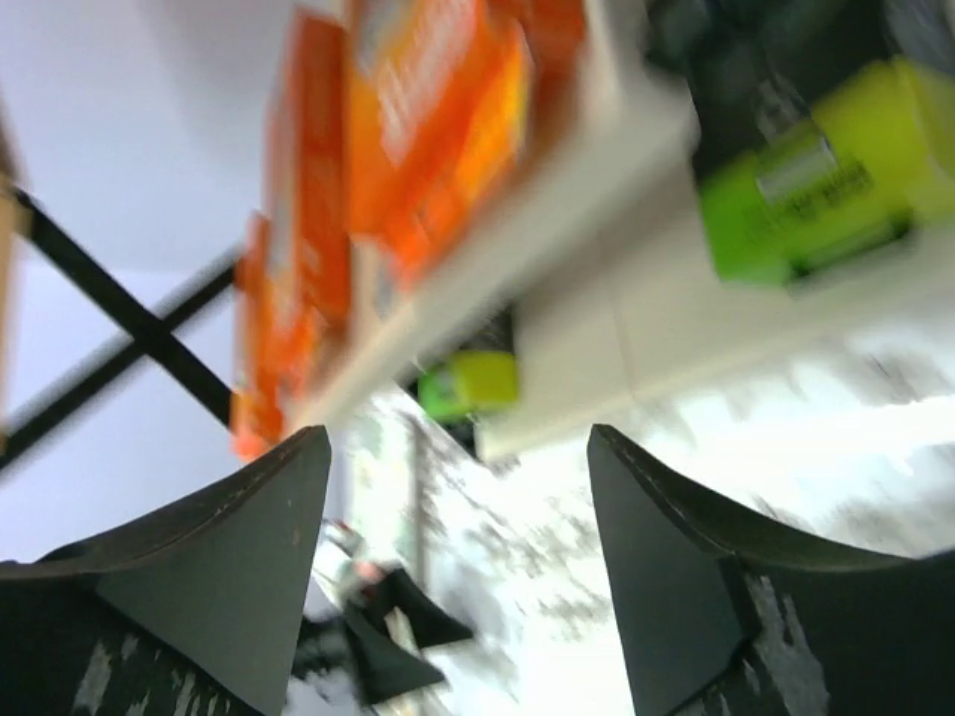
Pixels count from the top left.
> how far do I still have to push forward to be even with the orange pack seen at (309, 254)
Give it in mm.
132
> is the orange pack seen at (309, 254) on the gripper's right side
no
